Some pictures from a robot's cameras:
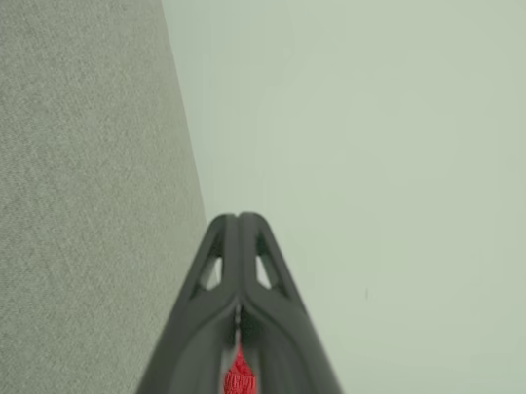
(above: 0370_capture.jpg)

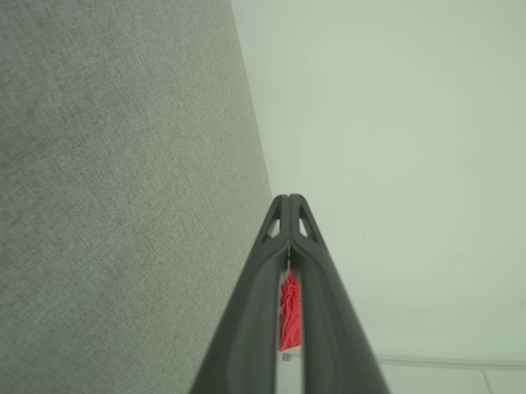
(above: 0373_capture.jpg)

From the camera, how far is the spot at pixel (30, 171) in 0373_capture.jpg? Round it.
The camera is 5 inches from the spot at pixel (30, 171) in 0373_capture.jpg.
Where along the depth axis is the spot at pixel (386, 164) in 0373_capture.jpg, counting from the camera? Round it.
I'd say 23 inches.
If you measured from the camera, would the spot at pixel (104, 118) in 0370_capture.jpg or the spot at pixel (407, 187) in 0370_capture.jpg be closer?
Pretty sure it's the spot at pixel (104, 118) in 0370_capture.jpg.
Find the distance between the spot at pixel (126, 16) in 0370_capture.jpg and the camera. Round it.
That's 12 inches.
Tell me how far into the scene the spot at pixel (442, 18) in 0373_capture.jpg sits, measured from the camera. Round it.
Estimated at 16 inches.
